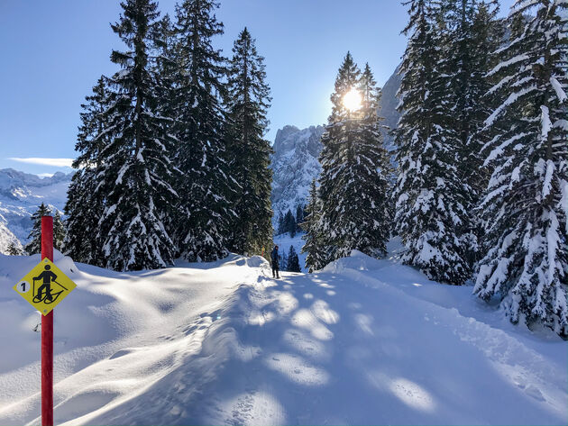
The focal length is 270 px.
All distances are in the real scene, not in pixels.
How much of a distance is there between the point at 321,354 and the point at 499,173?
7914mm

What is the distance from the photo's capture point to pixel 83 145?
21.7m

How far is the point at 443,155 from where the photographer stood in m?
14.2

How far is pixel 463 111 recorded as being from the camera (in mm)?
17281

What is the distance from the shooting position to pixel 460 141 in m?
15.1

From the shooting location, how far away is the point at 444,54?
1720cm

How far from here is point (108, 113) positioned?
14031 millimetres

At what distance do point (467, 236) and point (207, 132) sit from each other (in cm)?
1745

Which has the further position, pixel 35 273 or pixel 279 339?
pixel 279 339

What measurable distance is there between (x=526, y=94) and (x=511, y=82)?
673mm

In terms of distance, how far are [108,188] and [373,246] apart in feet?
53.8

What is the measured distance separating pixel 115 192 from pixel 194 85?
9313mm

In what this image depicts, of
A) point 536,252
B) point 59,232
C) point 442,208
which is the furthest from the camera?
point 59,232

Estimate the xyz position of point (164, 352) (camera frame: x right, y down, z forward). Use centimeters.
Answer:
(-233, 273, 535)

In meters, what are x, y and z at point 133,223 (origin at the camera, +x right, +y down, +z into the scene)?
(-7.25, 0.52, 13.24)

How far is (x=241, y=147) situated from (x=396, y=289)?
57.2ft

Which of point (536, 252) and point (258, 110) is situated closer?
point (536, 252)

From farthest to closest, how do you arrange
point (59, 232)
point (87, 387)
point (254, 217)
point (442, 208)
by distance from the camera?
point (59, 232) > point (254, 217) > point (442, 208) > point (87, 387)

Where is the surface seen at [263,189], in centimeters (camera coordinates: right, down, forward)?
(-186, -215, 2517)

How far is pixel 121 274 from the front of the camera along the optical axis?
9.92 metres

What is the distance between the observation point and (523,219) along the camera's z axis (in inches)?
307

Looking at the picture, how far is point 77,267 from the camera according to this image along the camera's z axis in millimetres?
8812

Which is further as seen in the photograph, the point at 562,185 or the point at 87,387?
the point at 562,185
